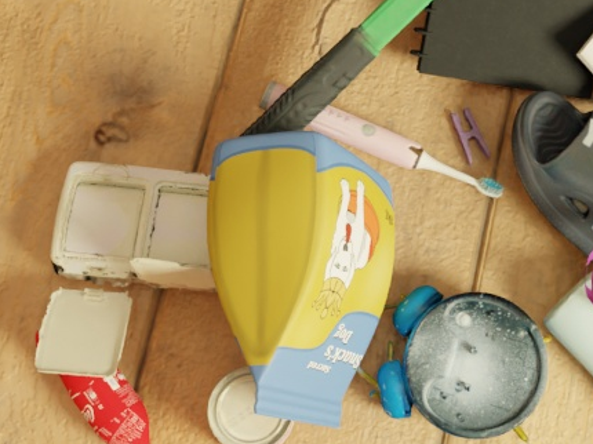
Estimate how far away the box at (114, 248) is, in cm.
98.9
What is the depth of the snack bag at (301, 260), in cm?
97.3
